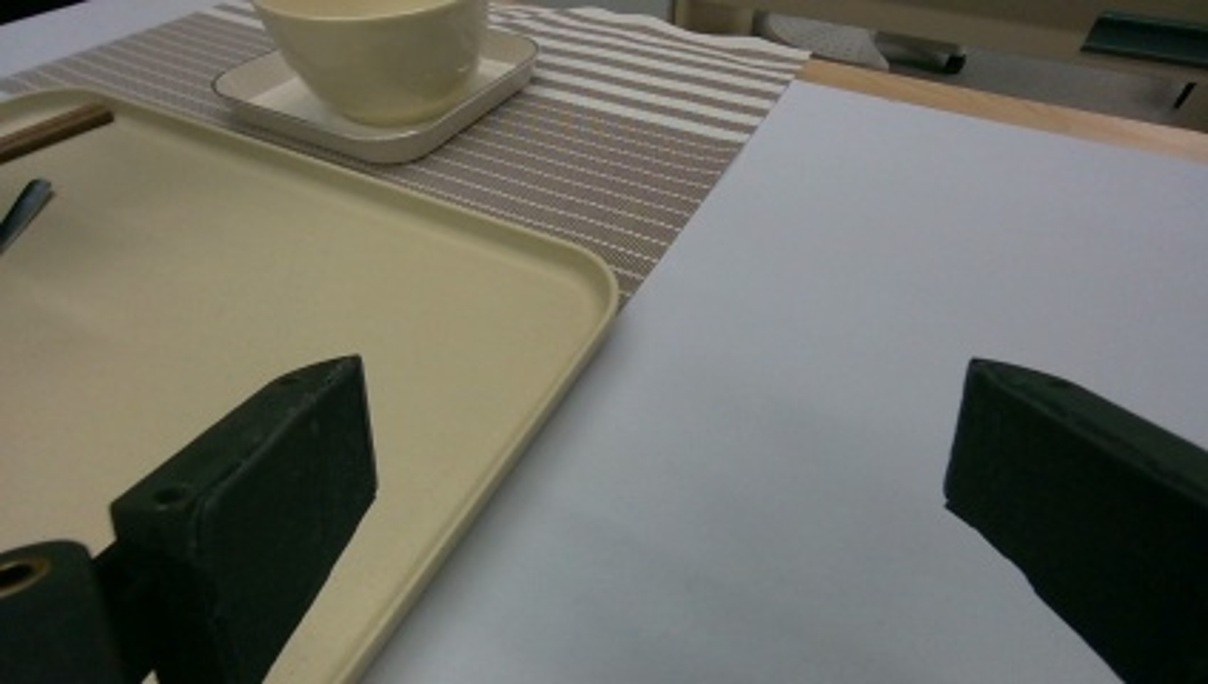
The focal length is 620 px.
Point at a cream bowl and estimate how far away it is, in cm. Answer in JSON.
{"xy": [380, 52], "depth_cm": 29.2}
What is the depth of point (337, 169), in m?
0.290
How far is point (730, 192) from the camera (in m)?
0.301
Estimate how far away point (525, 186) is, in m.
0.304
